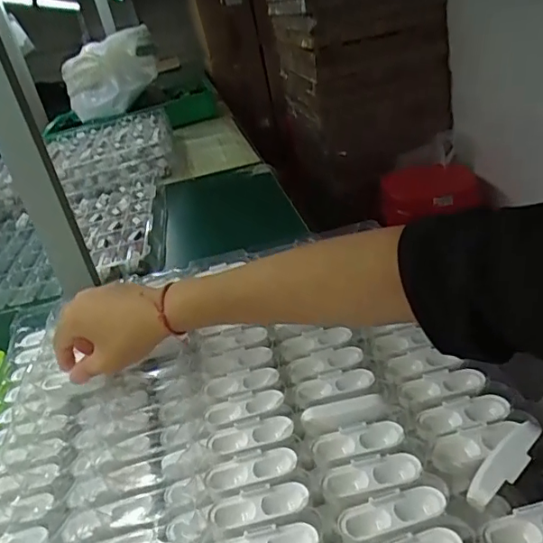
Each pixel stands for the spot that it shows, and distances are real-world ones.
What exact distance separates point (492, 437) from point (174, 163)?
3.328ft

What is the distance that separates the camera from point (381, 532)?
31.6cm

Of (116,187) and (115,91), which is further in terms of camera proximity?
(115,91)

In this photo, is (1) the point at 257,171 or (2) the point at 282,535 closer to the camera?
(2) the point at 282,535

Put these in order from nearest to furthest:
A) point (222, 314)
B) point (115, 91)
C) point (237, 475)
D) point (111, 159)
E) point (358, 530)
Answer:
1. point (358, 530)
2. point (237, 475)
3. point (222, 314)
4. point (111, 159)
5. point (115, 91)

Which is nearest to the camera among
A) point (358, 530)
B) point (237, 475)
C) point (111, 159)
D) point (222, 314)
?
point (358, 530)

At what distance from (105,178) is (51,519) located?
36.55 inches

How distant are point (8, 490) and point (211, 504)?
17.5cm

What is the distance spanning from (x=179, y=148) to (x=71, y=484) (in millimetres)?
1212

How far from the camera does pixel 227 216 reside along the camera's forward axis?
1.224 m

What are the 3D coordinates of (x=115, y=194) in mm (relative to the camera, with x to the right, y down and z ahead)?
(-328, -163, 1127)

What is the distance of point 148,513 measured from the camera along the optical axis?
382mm

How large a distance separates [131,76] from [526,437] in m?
1.604

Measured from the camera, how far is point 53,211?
2.028 feet

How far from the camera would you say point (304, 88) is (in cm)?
206.9

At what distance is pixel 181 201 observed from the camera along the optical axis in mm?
1225

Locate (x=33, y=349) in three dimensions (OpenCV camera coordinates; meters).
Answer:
(-0.266, 0.087, 0.597)

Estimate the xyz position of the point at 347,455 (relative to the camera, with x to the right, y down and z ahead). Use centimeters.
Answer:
(5.3, 12.8, 37.2)

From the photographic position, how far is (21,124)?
0.575 m

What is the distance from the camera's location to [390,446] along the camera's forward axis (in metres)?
0.374

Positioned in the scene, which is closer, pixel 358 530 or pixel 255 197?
pixel 358 530

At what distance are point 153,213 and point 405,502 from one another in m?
0.754

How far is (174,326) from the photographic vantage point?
0.426m
